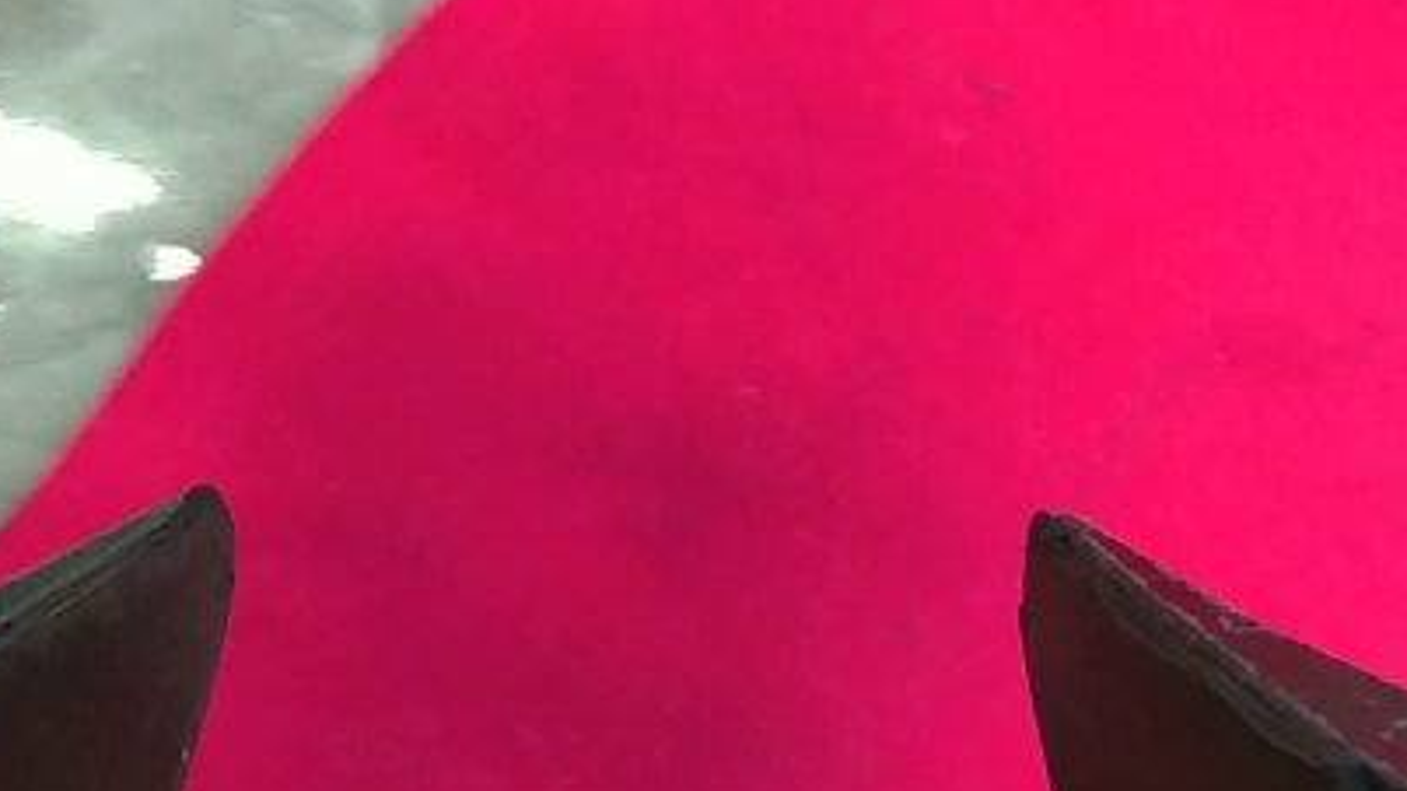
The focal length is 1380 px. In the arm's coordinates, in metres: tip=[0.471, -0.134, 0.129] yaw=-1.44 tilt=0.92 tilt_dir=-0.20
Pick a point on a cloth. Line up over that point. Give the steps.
Cloth: at (1013, 110)
Spot straight below the gripper: (410, 451)
Offset right in the image ~ 0.125 m
Offset up in the image ~ 0.070 m
Image right, in the arm's axes = (cos(yaw), sin(yaw)) = (cos(-1.44), sin(-1.44)) = (0.130, -0.991)
Image up, in the arm's axes = (-sin(yaw), cos(yaw)) = (0.991, 0.130)
Move = offset right * image right + offset up * image up = 0.125 * (0.130, -0.991) + 0.070 * (0.991, 0.130) = (0.086, -0.115) m
New position = tip + move = (0.471, -0.134) + (0.086, -0.115) = (0.557, -0.249) m
Distance to move = sqrt(0.086**2 + (-0.115)**2) = 0.144 m
Lined up already (within 0.02 m)? 0.144 >= 0.02, so no
